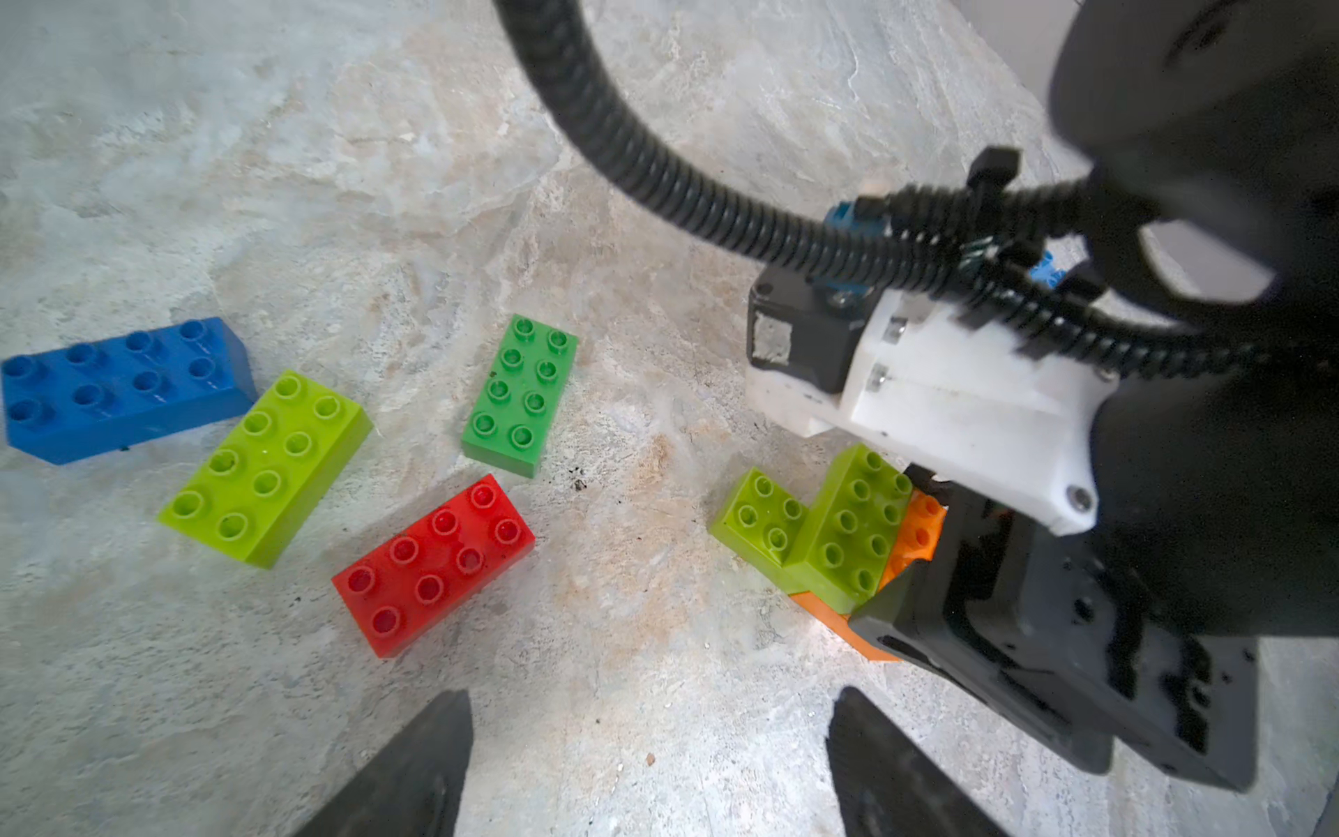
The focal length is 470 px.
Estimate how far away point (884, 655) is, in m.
0.205
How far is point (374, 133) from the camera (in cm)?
25.2
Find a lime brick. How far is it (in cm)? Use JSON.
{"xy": [263, 468], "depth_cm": 16.7}
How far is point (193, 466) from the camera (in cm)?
17.7
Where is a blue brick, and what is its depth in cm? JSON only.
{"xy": [120, 387], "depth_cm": 16.5}
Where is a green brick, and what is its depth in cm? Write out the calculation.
Position in the image: (519, 395)
Edge pixels: (494, 466), (545, 324)
Span in pixels = sqrt((545 - 494)^2 + (466 - 324)^2) = 151 px
Physical span ≈ 6.5 cm
Depth = focal length * physical span / span in pixels = 470 * 6.5 / 151 = 20.2 cm
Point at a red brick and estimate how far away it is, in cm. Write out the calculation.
Position in the image: (434, 564)
Edge pixels: (408, 527), (461, 603)
Span in pixels = sqrt((461 - 408)^2 + (603 - 527)^2) = 93 px
Physical span ≈ 3.2 cm
Depth = focal length * physical span / span in pixels = 470 * 3.2 / 93 = 16.2 cm
